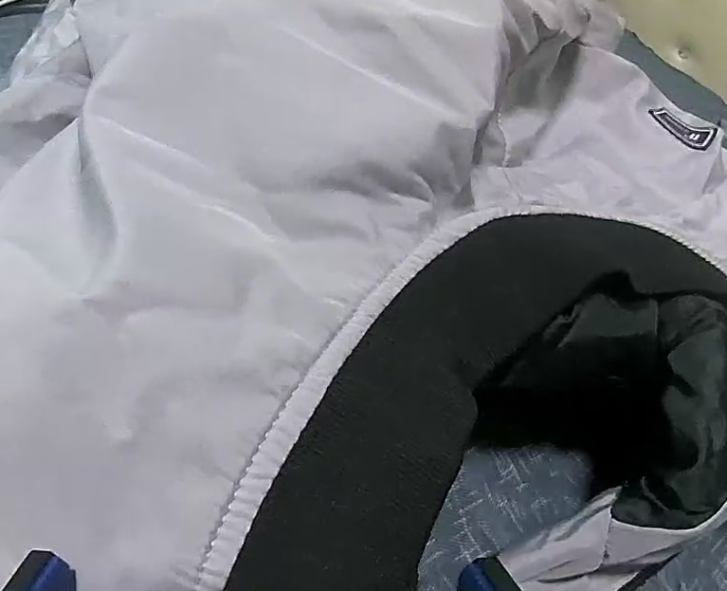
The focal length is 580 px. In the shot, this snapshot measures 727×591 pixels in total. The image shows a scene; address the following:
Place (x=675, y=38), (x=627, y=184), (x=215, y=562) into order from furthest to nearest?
(x=675, y=38) > (x=627, y=184) > (x=215, y=562)

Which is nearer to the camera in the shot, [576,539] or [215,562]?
[215,562]

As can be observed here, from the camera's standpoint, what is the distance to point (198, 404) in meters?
0.124

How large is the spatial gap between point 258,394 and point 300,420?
1.1 cm

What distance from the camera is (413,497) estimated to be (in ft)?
0.413

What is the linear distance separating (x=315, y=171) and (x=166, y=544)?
111 millimetres

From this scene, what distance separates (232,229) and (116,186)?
0.033m

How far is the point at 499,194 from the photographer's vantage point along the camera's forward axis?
0.225 metres

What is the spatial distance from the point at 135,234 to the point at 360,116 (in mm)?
82

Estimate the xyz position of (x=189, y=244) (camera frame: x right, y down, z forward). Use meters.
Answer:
(-0.043, -0.014, 0.141)

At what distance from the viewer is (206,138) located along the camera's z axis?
0.162 metres

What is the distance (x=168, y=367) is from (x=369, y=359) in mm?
49

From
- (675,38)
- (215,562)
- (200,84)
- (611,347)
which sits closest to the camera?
(215,562)

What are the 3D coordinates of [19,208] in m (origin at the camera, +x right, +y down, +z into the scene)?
(-0.095, -0.028, 0.143)

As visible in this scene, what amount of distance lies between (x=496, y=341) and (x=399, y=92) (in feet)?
0.286

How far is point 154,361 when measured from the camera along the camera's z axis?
0.125 metres

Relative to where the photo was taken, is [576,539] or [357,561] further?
[576,539]

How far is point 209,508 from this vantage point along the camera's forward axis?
113 mm

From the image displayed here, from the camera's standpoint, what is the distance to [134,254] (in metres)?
0.133

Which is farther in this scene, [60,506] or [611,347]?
[611,347]

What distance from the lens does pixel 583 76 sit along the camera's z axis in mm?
312

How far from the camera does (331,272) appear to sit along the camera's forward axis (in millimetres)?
159

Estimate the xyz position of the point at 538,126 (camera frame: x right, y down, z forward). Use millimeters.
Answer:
(90, -87, 278)
